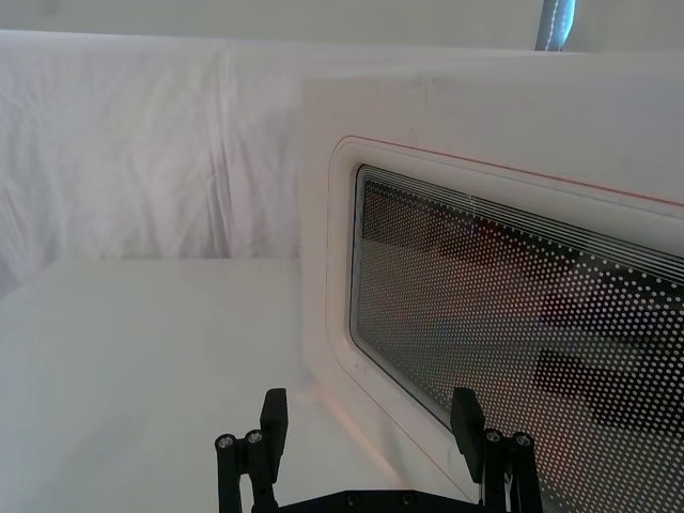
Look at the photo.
depth of pixel (519, 372): 18.9 cm
depth of pixel (631, 436): 15.3 cm
depth of pixel (199, 181): 64.3 cm
depth of pixel (16, 366): 38.3 cm
depth of pixel (22, 381): 36.6 cm
